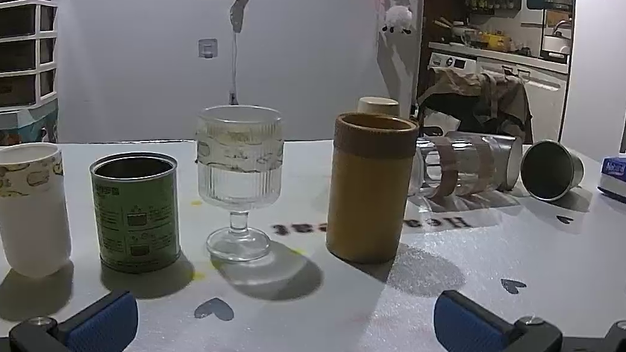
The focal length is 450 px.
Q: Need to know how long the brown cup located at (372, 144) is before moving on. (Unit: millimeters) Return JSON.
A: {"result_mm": 135}
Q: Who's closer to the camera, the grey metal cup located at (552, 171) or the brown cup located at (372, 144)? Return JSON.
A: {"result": "brown cup"}
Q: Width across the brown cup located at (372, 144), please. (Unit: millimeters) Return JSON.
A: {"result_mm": 66}
